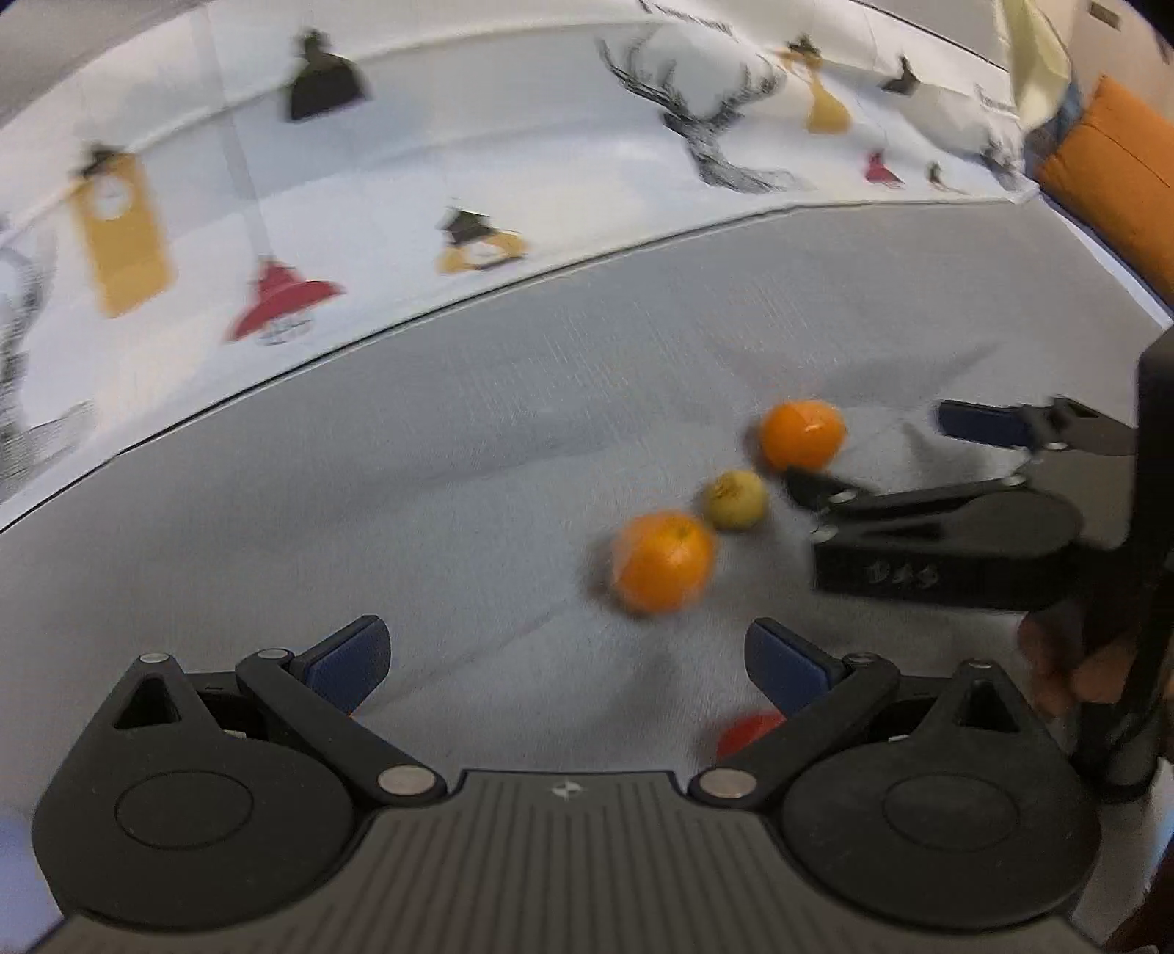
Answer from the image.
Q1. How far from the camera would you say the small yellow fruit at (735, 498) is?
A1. 0.222 m

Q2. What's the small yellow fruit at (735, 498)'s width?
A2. 0.027 m

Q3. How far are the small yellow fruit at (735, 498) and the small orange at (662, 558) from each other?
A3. 0.056 m

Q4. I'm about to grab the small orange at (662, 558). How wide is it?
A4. 0.036 m

